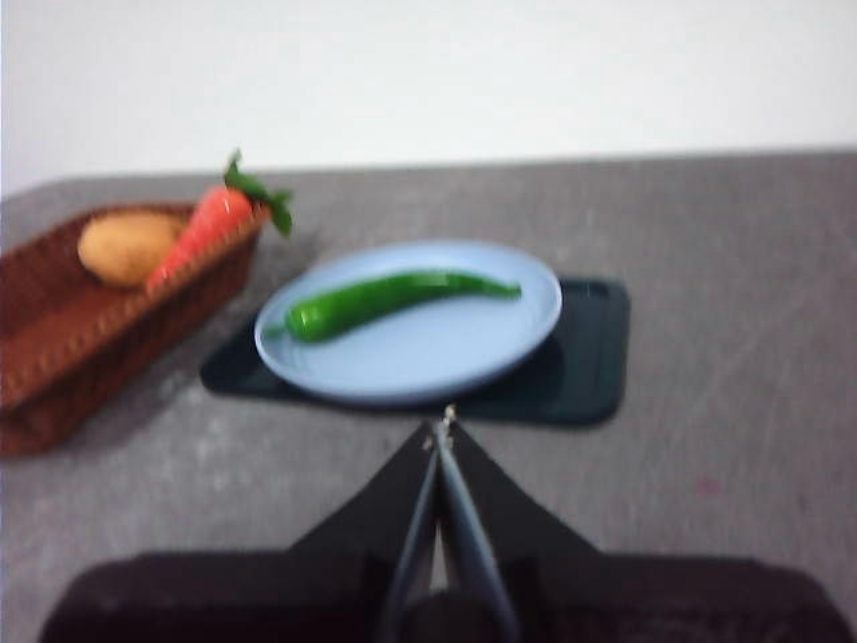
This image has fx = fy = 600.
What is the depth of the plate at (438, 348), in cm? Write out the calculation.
Physical size ≈ 19.3 cm
Edge pixels: (254, 335), (559, 311)
Size in pixels = √((559 - 254)² + (335 - 311)²) = 306 px
Depth = focal length · physical size / size in pixels = 600 · 19.3 / 306 = 37.8 cm
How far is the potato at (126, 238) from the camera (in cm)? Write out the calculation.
Physical size ≈ 6.8 cm
Edge pixels: (98, 277), (148, 210)
Size in pixels = √((148 - 98)² + (277 - 210)²) = 84 px
Depth = focal length · physical size / size in pixels = 600 · 6.8 / 84 = 48.6 cm
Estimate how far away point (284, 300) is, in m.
0.43
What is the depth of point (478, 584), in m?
0.09
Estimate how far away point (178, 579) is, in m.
0.06
